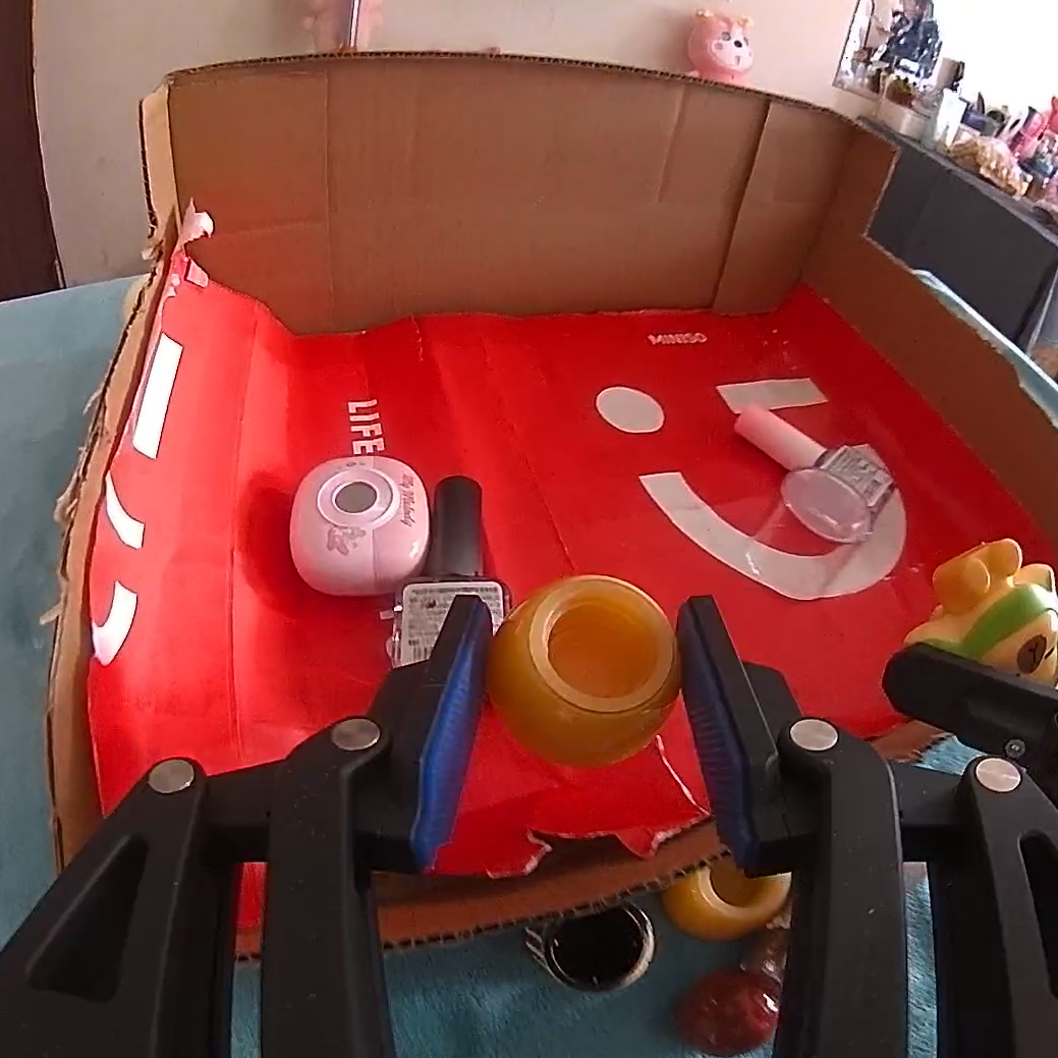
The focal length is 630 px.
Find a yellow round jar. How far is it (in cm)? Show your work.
Pixel: (582, 671)
Edge pixels: (499, 632), (670, 708)
Size in pixels = √((670 - 499)² + (708 - 632)²) = 187 px
Actual size ≈ 3.3 cm
Distance = focal length × actual size / size in pixels = 630 × 3.3 / 187 = 11.1 cm
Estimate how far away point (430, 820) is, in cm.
6.9
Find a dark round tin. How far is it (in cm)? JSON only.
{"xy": [592, 943], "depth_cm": 11.1}
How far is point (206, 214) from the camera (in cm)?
20.3
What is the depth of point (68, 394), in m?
0.230
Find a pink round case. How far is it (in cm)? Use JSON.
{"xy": [358, 521], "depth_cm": 18.4}
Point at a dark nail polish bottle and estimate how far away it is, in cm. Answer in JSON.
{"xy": [456, 577], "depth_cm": 18.2}
